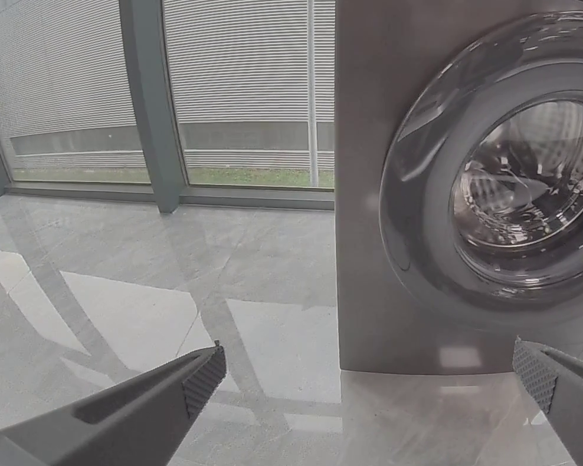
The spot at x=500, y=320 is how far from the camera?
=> 41.9 cm
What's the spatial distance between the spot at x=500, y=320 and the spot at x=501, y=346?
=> 13.9 cm
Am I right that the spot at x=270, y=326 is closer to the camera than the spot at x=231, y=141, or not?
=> yes
